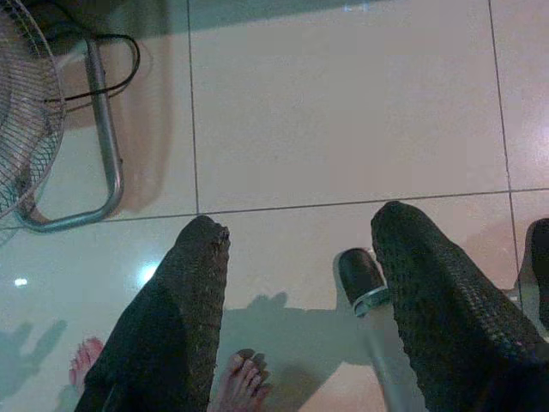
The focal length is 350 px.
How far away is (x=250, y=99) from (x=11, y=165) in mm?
426

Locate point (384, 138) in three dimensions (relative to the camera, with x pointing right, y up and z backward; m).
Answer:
(0.198, 0.128, -0.642)

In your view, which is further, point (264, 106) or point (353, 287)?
point (264, 106)

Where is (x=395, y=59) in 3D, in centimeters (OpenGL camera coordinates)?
(21.8, 27.6, -64.4)

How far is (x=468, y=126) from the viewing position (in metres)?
0.62

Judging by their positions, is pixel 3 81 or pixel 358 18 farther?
pixel 358 18

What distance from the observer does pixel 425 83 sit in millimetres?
633

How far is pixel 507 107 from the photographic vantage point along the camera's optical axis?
0.61 m

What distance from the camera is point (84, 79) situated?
2.449ft

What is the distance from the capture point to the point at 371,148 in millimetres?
646

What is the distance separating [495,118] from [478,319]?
2.215ft

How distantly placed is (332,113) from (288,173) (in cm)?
14.1

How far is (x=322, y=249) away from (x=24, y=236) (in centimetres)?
65.6

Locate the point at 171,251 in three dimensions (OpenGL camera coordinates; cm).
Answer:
(-2.6, -1.1, -8.5)

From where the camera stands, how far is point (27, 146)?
22.95 inches

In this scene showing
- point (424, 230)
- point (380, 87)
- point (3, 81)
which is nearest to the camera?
point (424, 230)

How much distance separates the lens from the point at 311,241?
65.0cm

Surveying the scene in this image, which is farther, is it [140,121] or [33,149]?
[140,121]

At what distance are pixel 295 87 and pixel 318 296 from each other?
1.315 feet

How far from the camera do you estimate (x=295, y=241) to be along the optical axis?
0.66 meters

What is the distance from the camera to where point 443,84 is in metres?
0.63

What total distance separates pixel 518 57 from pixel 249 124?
497 millimetres

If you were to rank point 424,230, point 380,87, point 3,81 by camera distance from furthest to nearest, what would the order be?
point 380,87, point 3,81, point 424,230
